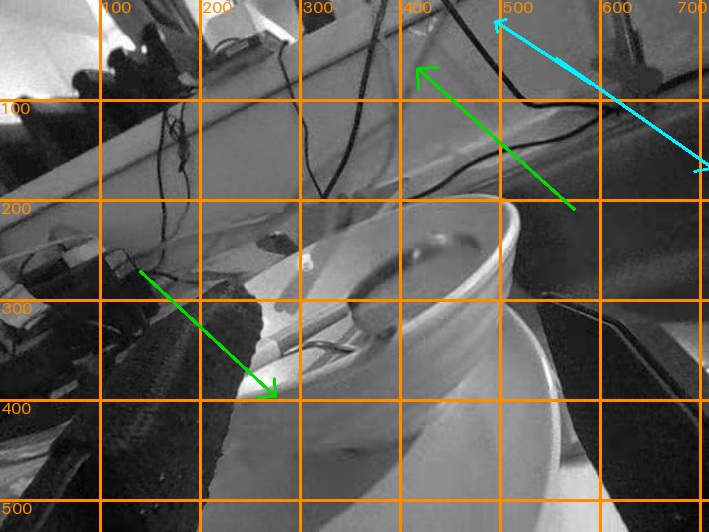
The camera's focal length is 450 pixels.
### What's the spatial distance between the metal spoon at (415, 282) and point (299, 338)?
6 cm.

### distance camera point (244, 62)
52 cm.

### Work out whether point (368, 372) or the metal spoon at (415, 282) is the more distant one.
The metal spoon at (415, 282).

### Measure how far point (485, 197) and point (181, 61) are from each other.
57 cm.

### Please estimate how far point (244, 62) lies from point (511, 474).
52 cm.

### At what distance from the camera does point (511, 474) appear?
13 cm.

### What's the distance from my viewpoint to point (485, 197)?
18 cm.

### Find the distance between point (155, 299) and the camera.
64 cm.

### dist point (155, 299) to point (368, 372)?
61 cm.

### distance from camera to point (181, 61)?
60 cm.

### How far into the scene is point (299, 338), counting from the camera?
20 cm.

